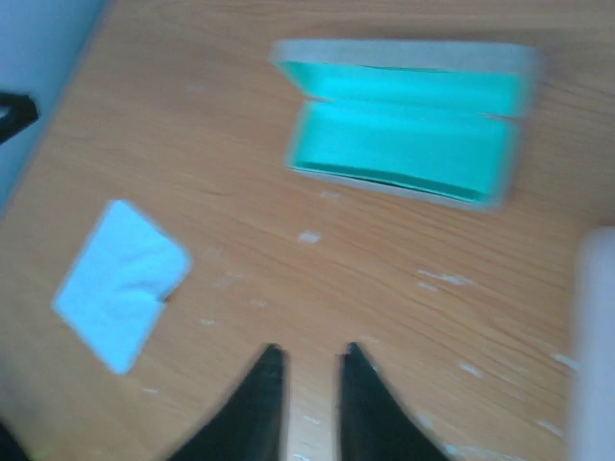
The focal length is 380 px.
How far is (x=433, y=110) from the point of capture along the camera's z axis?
0.276 meters

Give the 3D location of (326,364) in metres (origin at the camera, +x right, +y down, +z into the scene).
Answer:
(0.014, 0.102, 0.283)

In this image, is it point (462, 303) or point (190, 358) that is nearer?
point (462, 303)

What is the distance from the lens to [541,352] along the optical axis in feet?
0.764

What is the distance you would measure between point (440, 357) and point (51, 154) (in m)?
0.513

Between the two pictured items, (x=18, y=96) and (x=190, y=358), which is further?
(x=190, y=358)

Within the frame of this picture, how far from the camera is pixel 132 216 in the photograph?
1.306 feet

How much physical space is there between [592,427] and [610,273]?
91mm

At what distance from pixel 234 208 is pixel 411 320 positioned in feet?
0.601

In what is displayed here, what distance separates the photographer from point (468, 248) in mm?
264

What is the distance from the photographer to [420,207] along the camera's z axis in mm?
283

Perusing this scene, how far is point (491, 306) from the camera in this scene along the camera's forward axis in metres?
0.250

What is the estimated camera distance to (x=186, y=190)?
0.377 m

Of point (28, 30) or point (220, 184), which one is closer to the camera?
point (220, 184)

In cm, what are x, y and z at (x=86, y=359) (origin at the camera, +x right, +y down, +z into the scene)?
(-22.4, 13.2, 37.6)

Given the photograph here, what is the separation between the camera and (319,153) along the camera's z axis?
0.317 m

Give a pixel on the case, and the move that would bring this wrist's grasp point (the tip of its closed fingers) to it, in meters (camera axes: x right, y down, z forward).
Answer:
(408,125), offset (0.077, -0.113, 0.195)

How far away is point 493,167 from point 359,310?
140 millimetres
